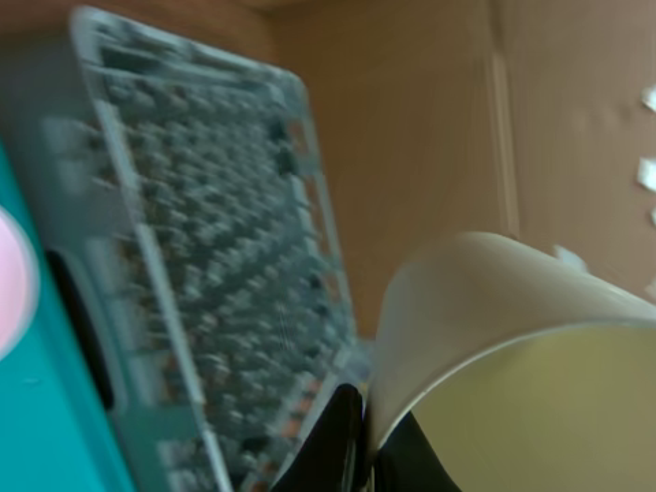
distance from camera to pixel <317, 185>? 82.6 cm
how far away is pixel <227, 345> from the camera in this shot 56.7 cm
Estimate the distance between the camera and pixel <235, 440>. 53.9 cm
Pixel <63, 82> further away than pixel <395, 44>? Return a boolean. false
From this vantage point, how far off is pixel <119, 263>? 37.8 cm
How far is pixel <308, 153> from where the picture was taken? 80.8 cm
